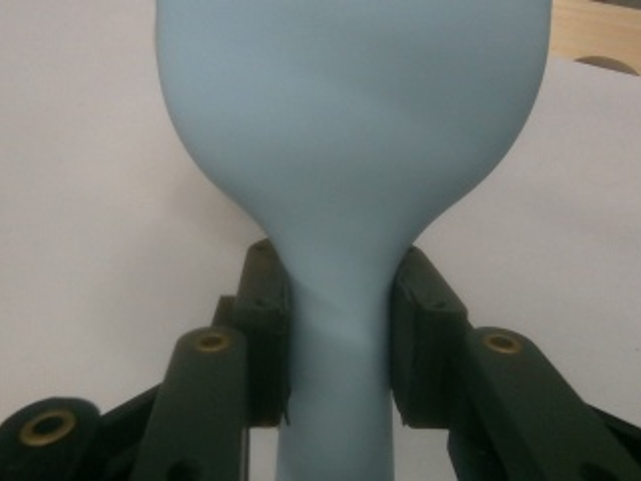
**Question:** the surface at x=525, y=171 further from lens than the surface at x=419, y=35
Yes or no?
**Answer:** Yes.

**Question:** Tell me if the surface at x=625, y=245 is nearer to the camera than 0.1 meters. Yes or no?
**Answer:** No.

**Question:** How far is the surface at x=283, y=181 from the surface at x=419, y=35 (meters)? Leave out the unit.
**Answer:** 0.033

